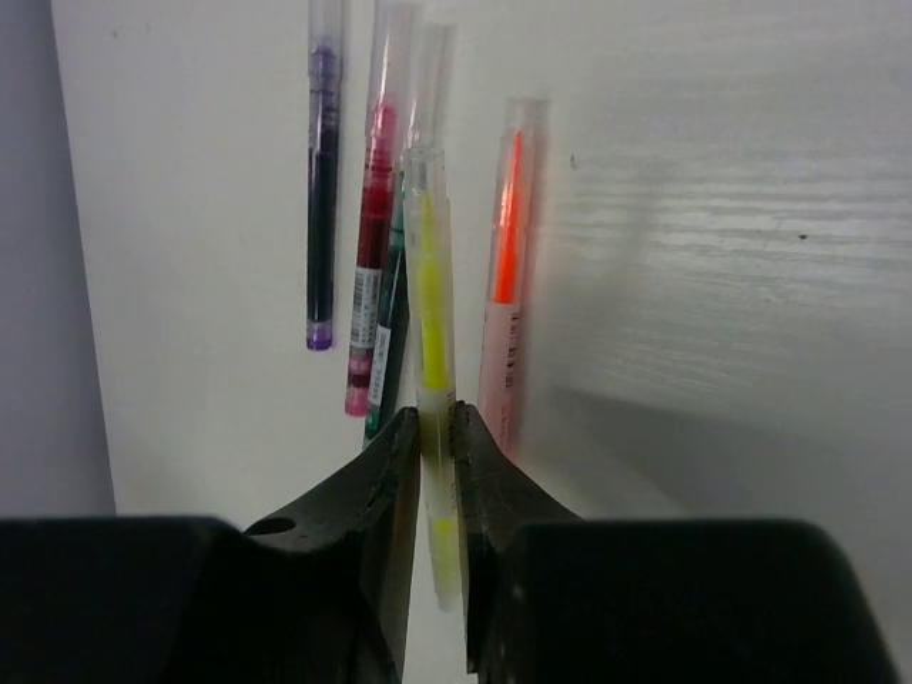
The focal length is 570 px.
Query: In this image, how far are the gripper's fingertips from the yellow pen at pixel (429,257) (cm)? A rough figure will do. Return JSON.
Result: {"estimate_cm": 5}
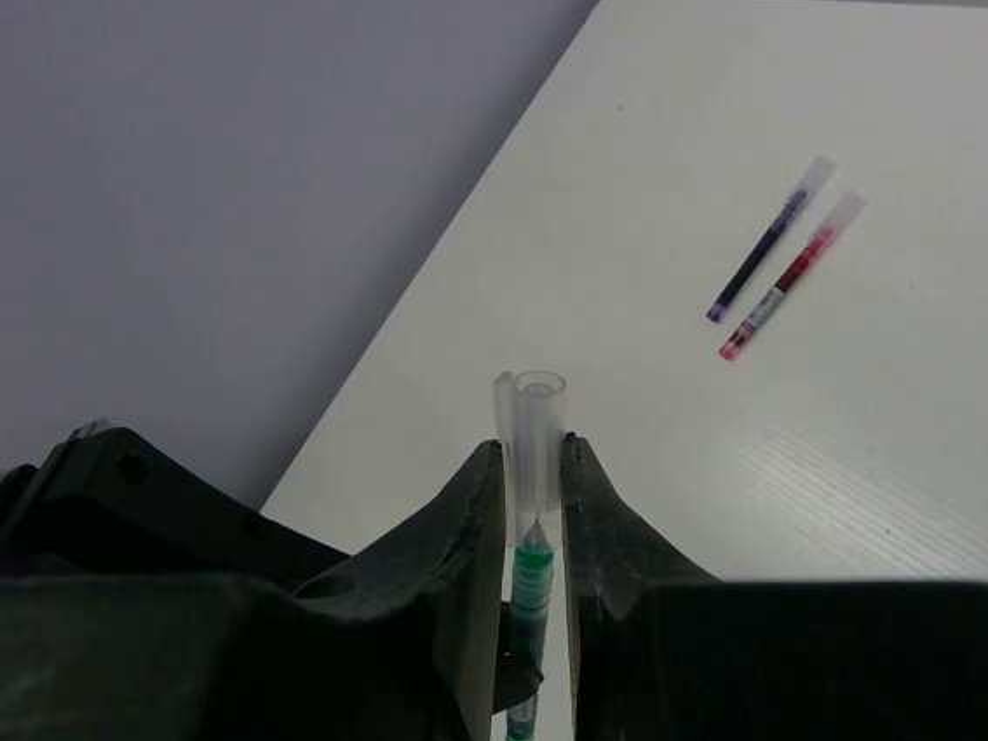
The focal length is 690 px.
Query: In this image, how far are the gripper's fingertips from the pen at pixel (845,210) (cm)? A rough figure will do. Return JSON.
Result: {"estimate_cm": 39}
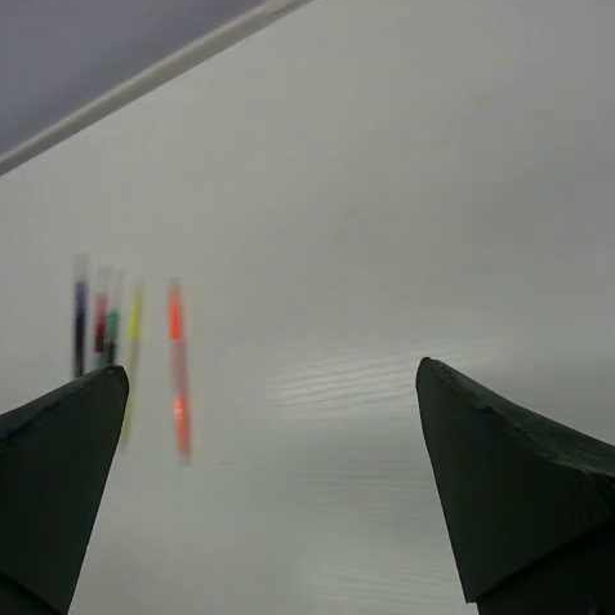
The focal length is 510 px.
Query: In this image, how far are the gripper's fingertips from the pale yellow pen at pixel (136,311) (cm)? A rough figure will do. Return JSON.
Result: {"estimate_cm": 33}
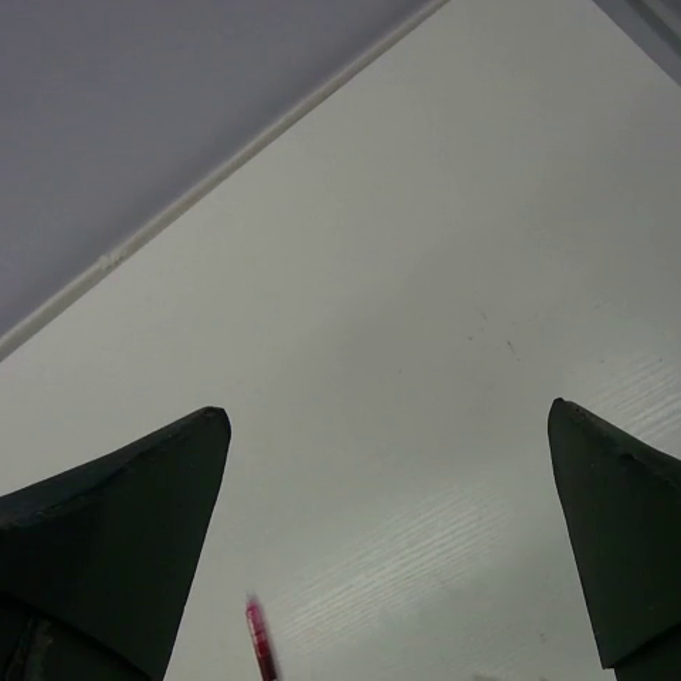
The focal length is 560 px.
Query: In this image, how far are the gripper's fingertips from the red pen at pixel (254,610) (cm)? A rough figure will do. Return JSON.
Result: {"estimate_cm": 34}
